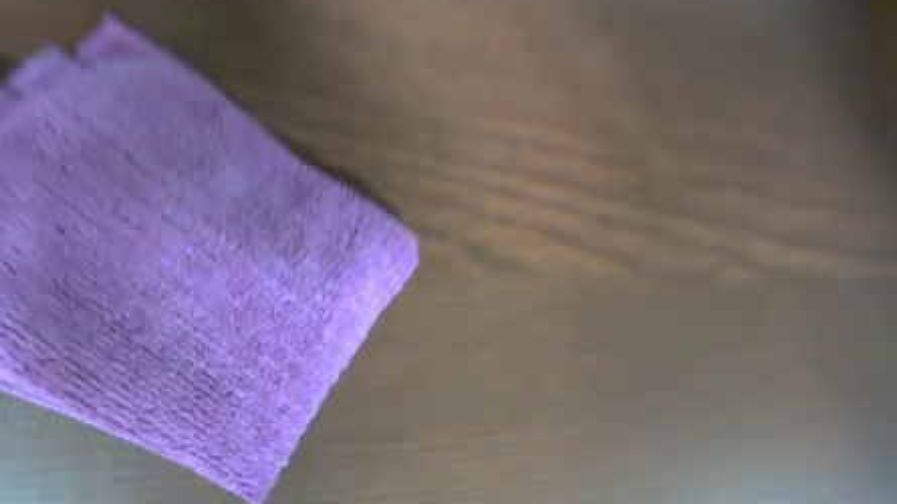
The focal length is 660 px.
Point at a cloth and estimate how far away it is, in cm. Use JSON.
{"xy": [121, 255], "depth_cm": 20.4}
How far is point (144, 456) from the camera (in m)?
0.246
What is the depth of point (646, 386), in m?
0.348
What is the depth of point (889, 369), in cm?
43.6
